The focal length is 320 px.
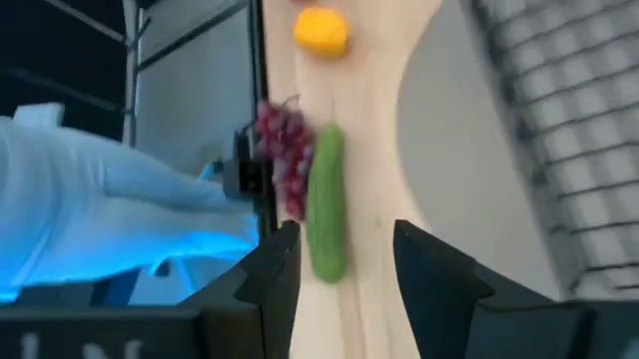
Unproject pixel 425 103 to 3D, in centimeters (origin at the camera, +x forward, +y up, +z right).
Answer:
(33.0, 7.7, 10.9)

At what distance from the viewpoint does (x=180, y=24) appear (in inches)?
79.27

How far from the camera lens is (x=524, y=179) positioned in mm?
274

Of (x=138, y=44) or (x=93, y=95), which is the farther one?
(x=138, y=44)

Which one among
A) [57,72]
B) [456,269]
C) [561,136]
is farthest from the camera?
[57,72]

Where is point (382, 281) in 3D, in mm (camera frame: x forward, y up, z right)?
(319, -102, 63)

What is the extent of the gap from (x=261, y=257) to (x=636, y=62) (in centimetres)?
33.5

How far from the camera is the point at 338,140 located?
1.161 feet

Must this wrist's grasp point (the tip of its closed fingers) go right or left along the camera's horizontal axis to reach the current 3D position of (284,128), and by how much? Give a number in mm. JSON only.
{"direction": "left", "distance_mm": 49}

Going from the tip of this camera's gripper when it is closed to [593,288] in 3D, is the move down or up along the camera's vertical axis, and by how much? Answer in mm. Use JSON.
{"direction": "down", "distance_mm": 64}

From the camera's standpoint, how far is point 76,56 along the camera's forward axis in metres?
1.840

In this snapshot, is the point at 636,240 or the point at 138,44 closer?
the point at 636,240

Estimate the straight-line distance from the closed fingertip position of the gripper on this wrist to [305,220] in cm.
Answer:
26.1

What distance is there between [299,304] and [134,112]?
84.46 inches

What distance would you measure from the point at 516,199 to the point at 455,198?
0.160ft

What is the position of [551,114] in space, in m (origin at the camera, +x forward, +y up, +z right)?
(0.274, 0.055, 0.199)

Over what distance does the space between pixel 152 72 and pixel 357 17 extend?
6.824 feet

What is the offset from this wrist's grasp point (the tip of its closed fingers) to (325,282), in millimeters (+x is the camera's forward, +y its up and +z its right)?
(212, -85, -4)

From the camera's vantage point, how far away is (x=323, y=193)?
0.336m

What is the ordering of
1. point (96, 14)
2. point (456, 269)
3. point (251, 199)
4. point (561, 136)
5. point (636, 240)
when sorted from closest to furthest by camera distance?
point (456, 269), point (636, 240), point (561, 136), point (251, 199), point (96, 14)

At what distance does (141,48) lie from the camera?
2190 millimetres

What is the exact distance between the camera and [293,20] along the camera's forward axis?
0.449 meters

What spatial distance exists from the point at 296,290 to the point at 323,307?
0.283 meters

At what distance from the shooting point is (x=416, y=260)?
89 mm

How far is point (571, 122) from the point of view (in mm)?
266

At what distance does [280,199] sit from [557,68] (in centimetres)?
29.1

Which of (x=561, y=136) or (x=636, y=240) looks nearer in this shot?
(x=636, y=240)
